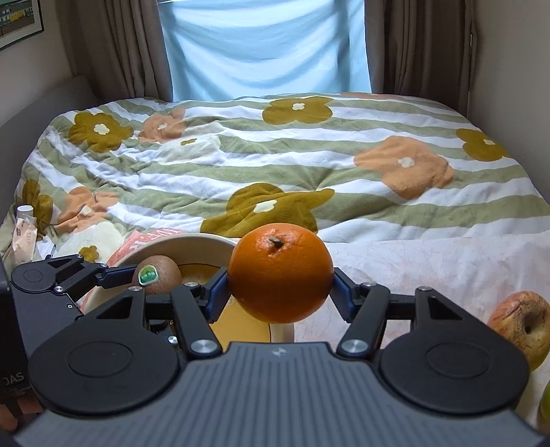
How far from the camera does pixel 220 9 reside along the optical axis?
1.024 meters

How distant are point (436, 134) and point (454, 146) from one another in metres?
0.089

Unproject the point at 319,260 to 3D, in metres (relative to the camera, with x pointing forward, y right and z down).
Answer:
(0.117, 0.019, 0.023)

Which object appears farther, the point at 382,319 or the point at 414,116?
the point at 414,116

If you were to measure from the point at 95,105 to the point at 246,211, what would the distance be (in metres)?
1.371

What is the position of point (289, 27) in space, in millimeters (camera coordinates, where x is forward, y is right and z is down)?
(1086, 63, -957)

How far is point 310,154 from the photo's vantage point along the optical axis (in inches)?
28.33

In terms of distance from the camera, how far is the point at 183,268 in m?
0.243

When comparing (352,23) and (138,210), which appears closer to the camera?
(138,210)

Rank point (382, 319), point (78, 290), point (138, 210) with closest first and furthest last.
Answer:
point (382, 319), point (78, 290), point (138, 210)

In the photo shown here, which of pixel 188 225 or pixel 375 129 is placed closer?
pixel 188 225

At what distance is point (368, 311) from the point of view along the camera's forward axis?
2.97 inches

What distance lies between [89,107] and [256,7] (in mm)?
1105

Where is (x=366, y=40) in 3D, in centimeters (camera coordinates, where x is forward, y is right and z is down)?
(101.9, 44.5, -85.9)

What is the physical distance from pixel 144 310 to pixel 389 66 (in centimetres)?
141.1

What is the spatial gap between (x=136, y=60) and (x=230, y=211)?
1157 millimetres

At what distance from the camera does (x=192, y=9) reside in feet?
3.331

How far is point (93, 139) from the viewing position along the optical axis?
2.753 feet

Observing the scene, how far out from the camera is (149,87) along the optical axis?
123.8 centimetres

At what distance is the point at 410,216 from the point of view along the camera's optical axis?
526mm

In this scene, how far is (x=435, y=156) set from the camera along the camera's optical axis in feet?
2.117

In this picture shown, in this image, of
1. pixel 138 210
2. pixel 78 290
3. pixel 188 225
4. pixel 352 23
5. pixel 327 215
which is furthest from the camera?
pixel 352 23

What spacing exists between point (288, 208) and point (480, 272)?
1.320 ft
